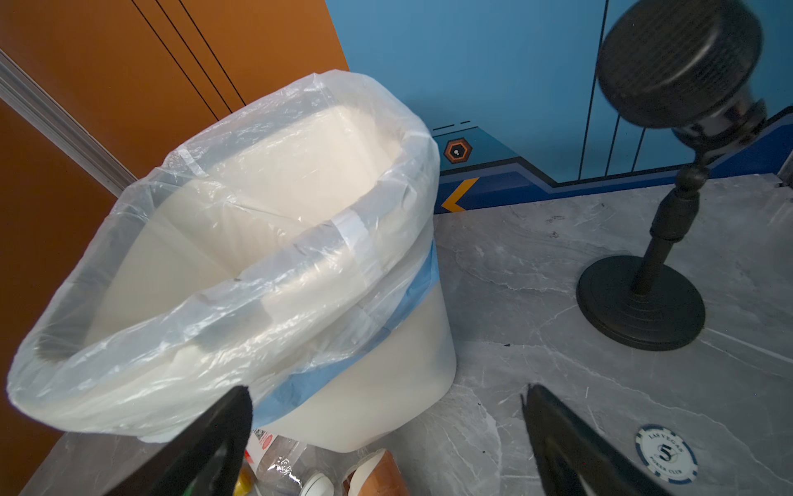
Q: State which way the poker chip seen at (666, 455) must move sideways for it to be horizontally centred in the photo.
Options: right | left
A: left
Q: Image-space vertical direction of the black round-based stand seen at (643, 301) relative to the poker chip seen at (666, 455): up or down?
Options: down | up
A: up
Q: Name the horizontal side of the black round-based stand seen at (643, 301), as seen in the picture, where the gripper is.
Options: right | left
A: left
